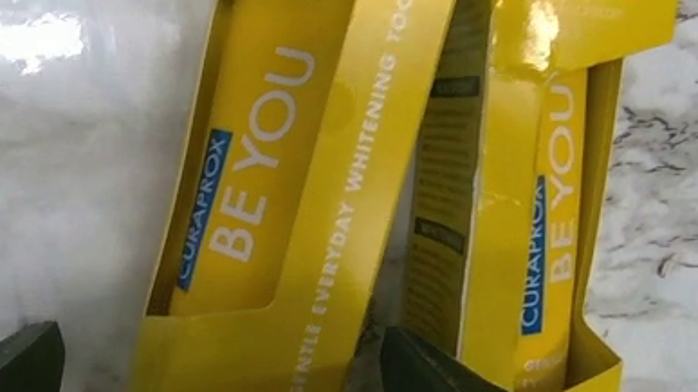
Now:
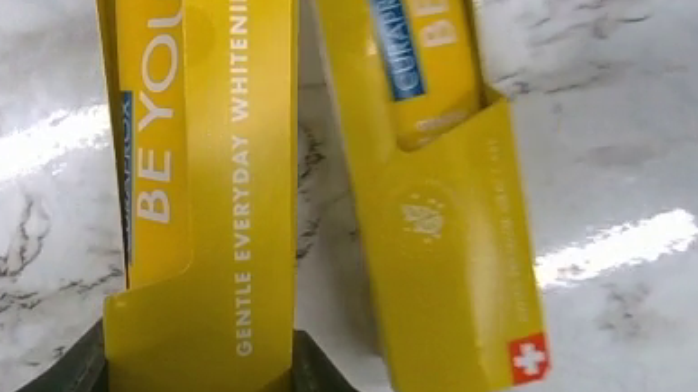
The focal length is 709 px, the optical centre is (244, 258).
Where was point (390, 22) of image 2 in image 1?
[532, 252]
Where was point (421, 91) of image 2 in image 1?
[537, 329]
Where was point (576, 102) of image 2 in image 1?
[622, 330]
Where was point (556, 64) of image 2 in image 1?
[616, 291]
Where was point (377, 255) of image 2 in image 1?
out of view
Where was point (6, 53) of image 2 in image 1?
[39, 135]
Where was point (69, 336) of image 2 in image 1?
out of view
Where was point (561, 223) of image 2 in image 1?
out of view
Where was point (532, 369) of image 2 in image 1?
out of view
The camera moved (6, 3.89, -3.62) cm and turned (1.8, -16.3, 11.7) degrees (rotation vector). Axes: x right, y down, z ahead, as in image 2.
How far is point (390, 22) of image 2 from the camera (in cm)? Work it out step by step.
In image 1: (532, 252)
Lens distortion: small
Corrected for the turn = (532, 252) rotated by (-1.8, 16.3, -11.7) degrees = (797, 183)
Shift in x = 797 - 390 = 407 px
Pixels from centre = 797 - 244 = 553 px
Depth = (focal length · move right - pixels from centre · move ahead) / shift = (709 · 6 - 553 · (-3.62)) / 407 = (4254 - (-2001.86)) / 407 = 6255.86 / 407 = 15.4 cm
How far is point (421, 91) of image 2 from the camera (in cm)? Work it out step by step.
In image 1: (537, 329)
Lens distortion: small
Corrected for the turn = (537, 329) rotated by (-1.8, 16.3, -11.7) degrees = (826, 271)
Shift in x = 826 - 421 = 405 px
Pixels from centre = 826 - 244 = 582 px
Depth = (focal length · move right - pixels from centre · move ahead) / shift = (709 · 6 - 582 · (-3.62)) / 405 = (4254 - (-2106.84)) / 405 = 6360.84 / 405 = 15.7 cm
